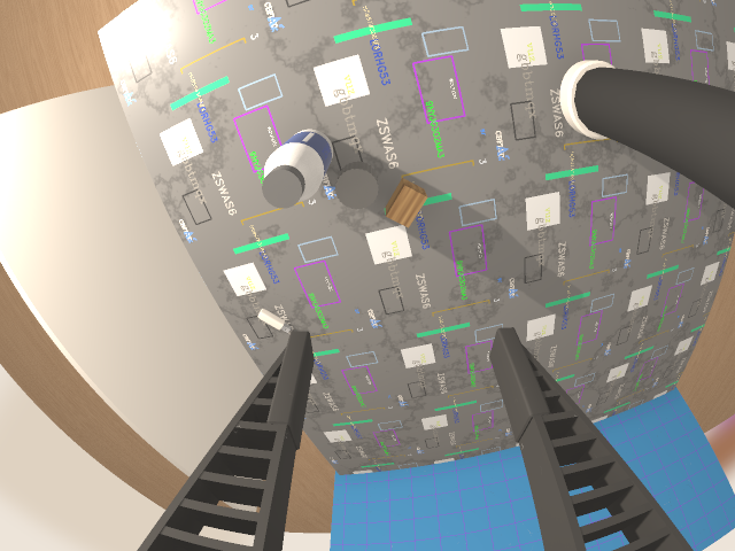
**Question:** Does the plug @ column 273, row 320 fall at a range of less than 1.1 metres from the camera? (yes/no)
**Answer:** Yes.

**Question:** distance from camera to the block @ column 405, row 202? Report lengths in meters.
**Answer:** Roughly 0.345 metres.

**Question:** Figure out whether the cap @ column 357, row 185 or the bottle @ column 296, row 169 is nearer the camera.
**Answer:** The bottle is in front.

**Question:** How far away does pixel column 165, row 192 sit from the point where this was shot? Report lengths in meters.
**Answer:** Depth: 0.364 metres.

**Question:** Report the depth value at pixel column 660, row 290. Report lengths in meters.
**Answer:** I'd say 0.436 metres.

